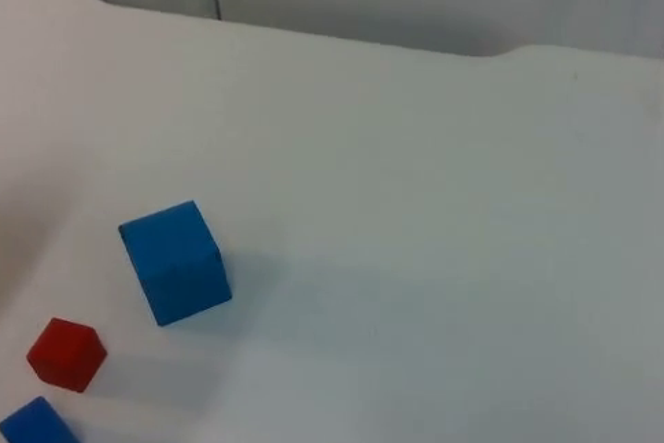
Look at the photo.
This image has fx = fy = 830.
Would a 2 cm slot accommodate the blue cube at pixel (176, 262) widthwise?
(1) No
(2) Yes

1

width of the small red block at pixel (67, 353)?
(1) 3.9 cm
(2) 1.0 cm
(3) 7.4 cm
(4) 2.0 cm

1

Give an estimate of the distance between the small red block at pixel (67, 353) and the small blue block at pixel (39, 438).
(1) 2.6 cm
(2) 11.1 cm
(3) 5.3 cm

3

